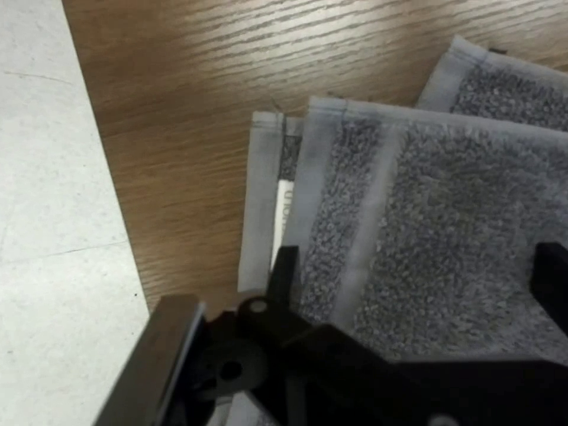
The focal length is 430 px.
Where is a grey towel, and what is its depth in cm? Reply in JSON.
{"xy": [276, 129], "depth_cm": 19.3}
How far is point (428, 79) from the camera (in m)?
0.187
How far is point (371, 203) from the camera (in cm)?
18.1
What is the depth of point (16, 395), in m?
0.243
